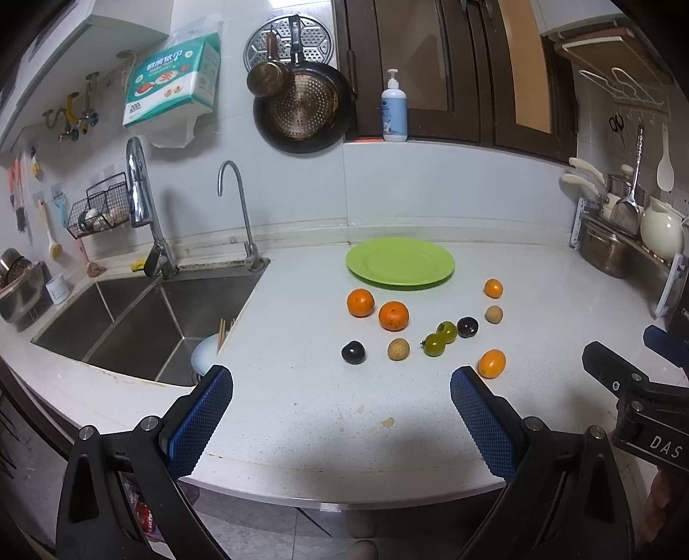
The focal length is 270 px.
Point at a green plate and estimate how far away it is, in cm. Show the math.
Position in the image: (391, 261)
Edges: (346, 262), (454, 262)
Size in pixels = 454 - 346 = 108 px
Real size: about 21.6 cm
Depth = focal length * real size / size in pixels = 270 * 21.6 / 108 = 54.0 cm
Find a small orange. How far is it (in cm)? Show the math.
Position in the image: (393, 315)
Edges: (378, 316), (408, 316)
Size in pixels = 408 - 378 = 30 px
Real size: about 4.1 cm
Depth = focal length * real size / size in pixels = 270 * 4.1 / 30 = 36.9 cm
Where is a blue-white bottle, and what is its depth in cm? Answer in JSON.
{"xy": [393, 104], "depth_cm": 47.7}
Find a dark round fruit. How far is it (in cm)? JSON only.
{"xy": [352, 353], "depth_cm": 30.5}
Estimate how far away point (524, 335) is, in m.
0.319
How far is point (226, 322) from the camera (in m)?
0.646
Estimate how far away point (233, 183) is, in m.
0.584
